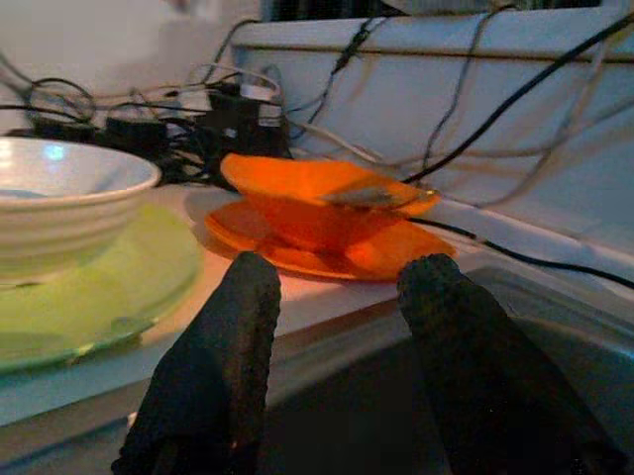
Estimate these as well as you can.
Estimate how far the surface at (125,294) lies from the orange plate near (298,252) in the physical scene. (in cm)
Roughly 14.7 cm in a straight line.
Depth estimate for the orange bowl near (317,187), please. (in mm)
445 mm.
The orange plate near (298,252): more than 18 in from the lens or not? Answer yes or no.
No.
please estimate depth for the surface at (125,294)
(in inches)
9.5 in from the camera.
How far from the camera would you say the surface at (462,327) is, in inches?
I'd say 3.0 in.
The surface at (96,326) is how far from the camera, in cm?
Roughly 20.9 cm.
